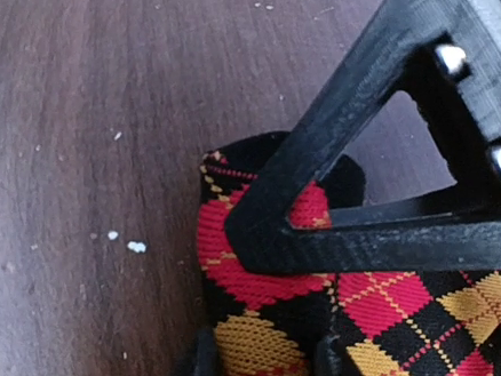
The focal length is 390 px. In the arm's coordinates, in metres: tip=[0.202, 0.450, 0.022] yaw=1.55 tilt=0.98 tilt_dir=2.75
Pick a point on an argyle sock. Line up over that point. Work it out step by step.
Argyle sock: at (440, 342)
Where the gripper would land: (265, 347)
Offset right in the image ≈ 0.081 m
Offset up in the image ≈ -0.007 m
Image right, in the arm's axes = (cos(yaw), sin(yaw)) = (cos(1.55), sin(1.55)) = (0.021, 1.000)
Image up, in the arm's axes = (-sin(yaw), cos(yaw)) = (-1.000, 0.021)
Move = offset right · image right + offset up · image up = 0.081 · (0.021, 1.000) + (-0.007) · (-1.000, 0.021) = (0.009, 0.081) m
New position = tip + move = (0.202, 0.450) + (0.009, 0.081) = (0.211, 0.531) m
Distance to move = √(0.009² + 0.081²) = 0.081 m
Lined up already (within 0.02 m)? 0.081 ≥ 0.02, so no
